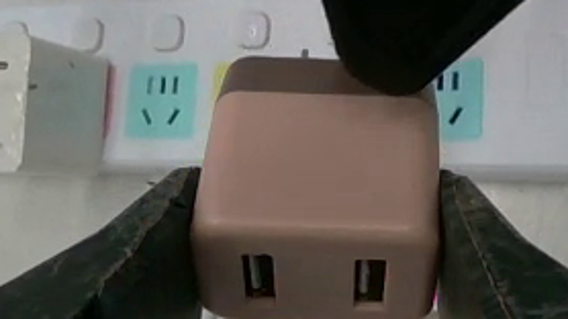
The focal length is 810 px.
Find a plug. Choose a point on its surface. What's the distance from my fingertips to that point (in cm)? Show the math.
Where the fingertips would meet: at (323, 192), depth: about 14.9 cm
Plug: at (315, 225), depth: about 12.5 cm
Ahead = object depth - fingertip depth = 12.5 - 14.9 = -2.4 cm
Right of the fingertips: about 0.0 cm
Down from the fingertips: about 0.3 cm
Distance = sqrt(ahead^2 + right^2 + down^2) = sqrt((-2.4)^2 + 0.0^2 + 0.3^2) = 2.4 cm
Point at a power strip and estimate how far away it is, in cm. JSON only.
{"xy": [519, 95], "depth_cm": 31.6}
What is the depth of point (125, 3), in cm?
37.3
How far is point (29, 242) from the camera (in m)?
0.398
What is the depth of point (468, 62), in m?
0.324
